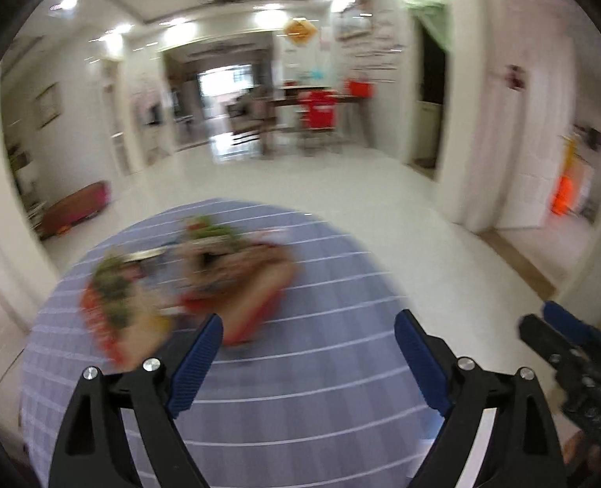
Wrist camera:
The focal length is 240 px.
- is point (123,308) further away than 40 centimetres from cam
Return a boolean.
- False
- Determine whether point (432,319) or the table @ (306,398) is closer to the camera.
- The table @ (306,398).
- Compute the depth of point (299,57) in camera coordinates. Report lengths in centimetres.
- 339.2 centimetres.
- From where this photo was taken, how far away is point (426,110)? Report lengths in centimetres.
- 220.1 centimetres.
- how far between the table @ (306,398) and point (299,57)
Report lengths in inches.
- 187.1 inches.
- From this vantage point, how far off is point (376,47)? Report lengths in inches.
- 84.0 inches.
